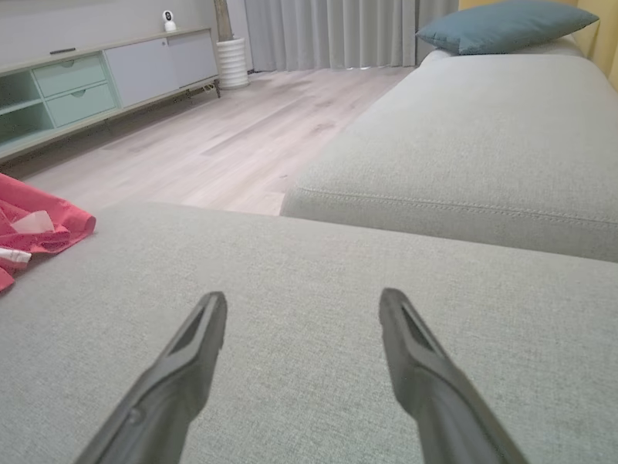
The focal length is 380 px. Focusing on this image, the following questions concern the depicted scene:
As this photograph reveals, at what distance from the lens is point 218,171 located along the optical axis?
1.697 m

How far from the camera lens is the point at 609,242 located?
0.445m

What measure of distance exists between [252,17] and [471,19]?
298.2 cm

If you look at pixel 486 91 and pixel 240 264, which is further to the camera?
pixel 486 91

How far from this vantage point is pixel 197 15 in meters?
3.280

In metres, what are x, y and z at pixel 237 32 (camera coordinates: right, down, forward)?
(-0.674, -1.854, 3.703)

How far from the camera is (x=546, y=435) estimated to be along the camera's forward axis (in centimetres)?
18.1

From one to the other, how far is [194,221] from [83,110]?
2110 millimetres

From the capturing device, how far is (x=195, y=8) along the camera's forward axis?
3240 millimetres

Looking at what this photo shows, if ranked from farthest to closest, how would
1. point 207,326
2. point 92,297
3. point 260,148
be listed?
point 260,148, point 92,297, point 207,326

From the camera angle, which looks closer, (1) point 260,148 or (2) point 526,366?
(2) point 526,366

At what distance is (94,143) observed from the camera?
2.374m

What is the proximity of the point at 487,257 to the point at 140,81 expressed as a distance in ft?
8.588

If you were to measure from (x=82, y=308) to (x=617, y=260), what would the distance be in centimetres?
57.1

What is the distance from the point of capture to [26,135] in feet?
6.455

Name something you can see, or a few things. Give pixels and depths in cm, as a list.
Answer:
- blue pillow (505, 25): 138.0 cm
- low cabinet (34, 101): 190.2 cm

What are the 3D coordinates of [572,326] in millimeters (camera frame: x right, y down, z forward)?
(173, 62, 246)

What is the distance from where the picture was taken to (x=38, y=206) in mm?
436
